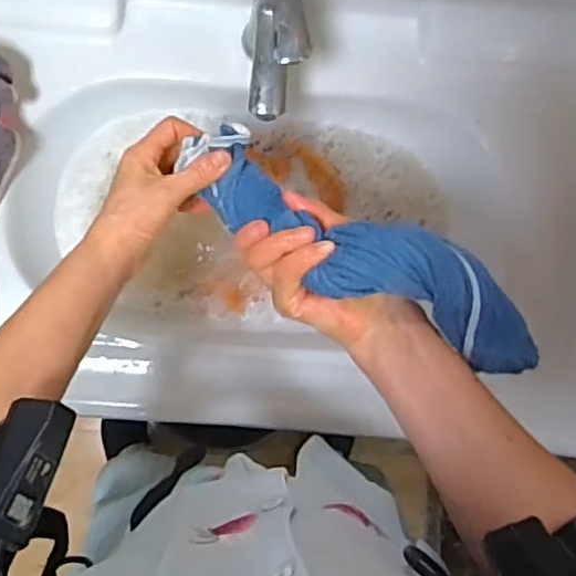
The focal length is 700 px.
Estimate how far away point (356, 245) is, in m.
0.426
